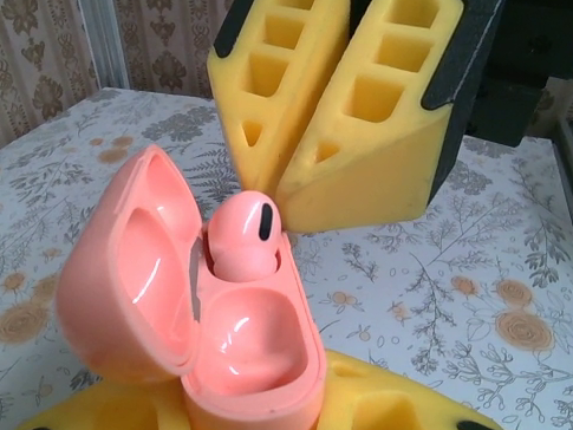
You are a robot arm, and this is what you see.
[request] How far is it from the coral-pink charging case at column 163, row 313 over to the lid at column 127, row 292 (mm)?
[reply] 12 millimeters.
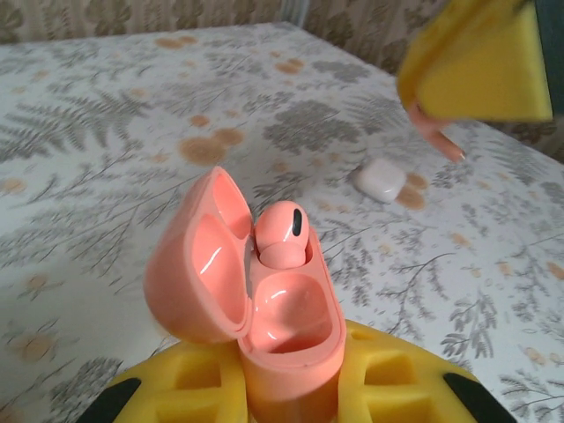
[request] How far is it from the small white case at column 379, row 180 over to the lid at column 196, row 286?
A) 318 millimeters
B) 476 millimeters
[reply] A
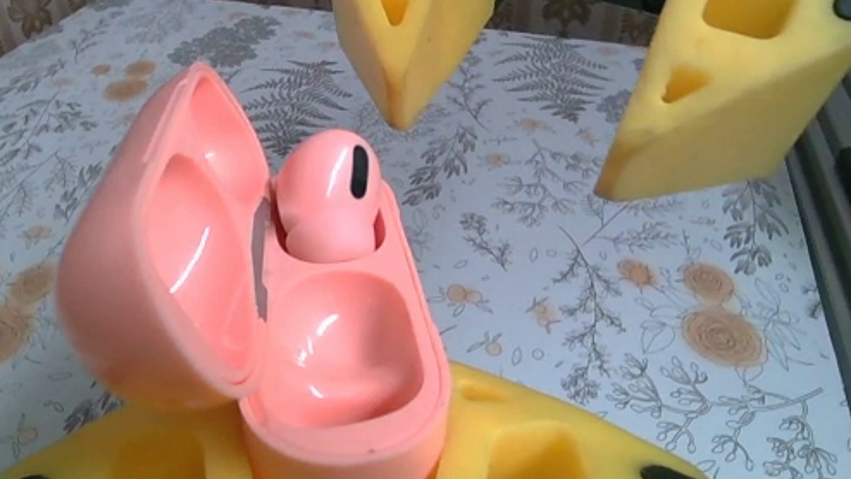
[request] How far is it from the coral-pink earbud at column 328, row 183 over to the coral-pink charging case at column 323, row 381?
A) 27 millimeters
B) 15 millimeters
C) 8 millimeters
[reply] A
